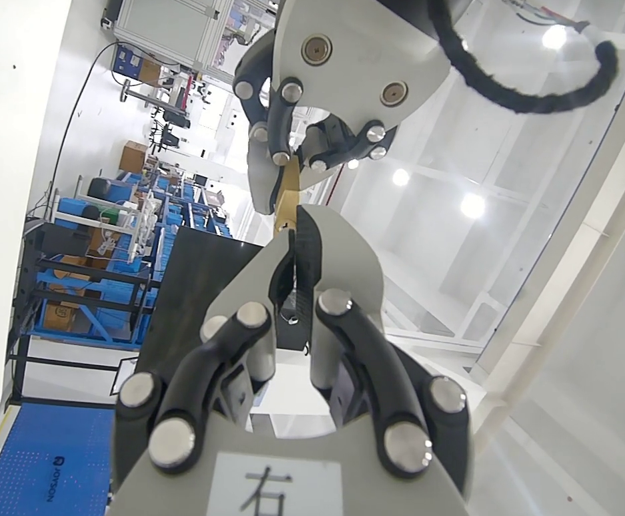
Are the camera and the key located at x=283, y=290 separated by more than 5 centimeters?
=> Yes.
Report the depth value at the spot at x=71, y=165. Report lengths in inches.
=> That's 106.9 inches.
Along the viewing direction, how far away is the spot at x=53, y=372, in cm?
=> Somewhere near 290.8 centimeters.
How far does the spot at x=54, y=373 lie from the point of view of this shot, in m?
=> Maybe 2.918 meters.
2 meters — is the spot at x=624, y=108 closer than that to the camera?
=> No.
